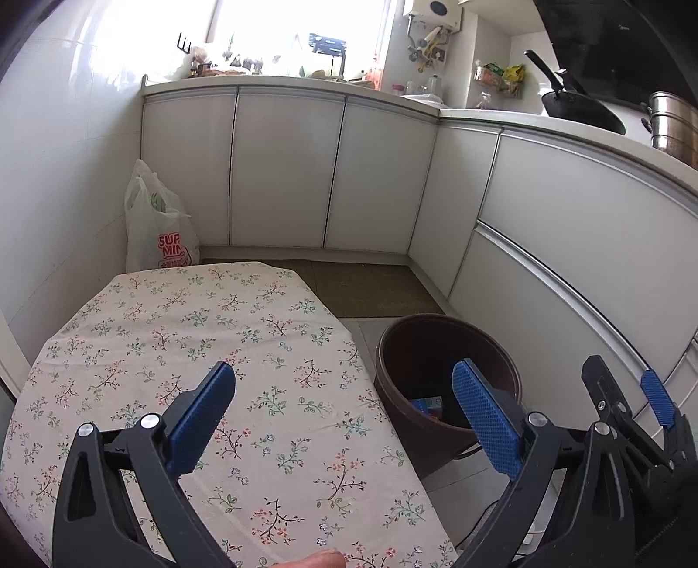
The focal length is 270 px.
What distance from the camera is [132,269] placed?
746 mm

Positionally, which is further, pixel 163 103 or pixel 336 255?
pixel 336 255

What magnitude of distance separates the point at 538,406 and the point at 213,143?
1325mm

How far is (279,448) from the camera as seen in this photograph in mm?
269

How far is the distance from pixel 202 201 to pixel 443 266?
0.976 meters

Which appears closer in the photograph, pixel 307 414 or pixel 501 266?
pixel 307 414

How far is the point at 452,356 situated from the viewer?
1.682 feet

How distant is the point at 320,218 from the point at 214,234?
0.451m

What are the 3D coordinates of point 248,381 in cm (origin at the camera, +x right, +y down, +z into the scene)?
(-13.2, 12.8, 34.3)

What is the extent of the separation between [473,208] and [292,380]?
775 mm

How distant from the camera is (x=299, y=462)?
0.258m

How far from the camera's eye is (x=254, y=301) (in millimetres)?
498

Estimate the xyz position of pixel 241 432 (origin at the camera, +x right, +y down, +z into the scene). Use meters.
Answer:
(-0.123, 0.172, 0.274)

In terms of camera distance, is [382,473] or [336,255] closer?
[382,473]

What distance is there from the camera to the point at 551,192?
1.589ft

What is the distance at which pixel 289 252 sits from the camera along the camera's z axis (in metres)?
1.151

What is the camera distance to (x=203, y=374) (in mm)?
333

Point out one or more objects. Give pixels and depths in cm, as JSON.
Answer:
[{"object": "brown mat", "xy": [371, 289], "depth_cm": 110.6}, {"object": "floral cloth", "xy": [210, 350], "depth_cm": 37.3}, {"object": "white plastic bag", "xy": [157, 232], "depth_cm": 75.0}]
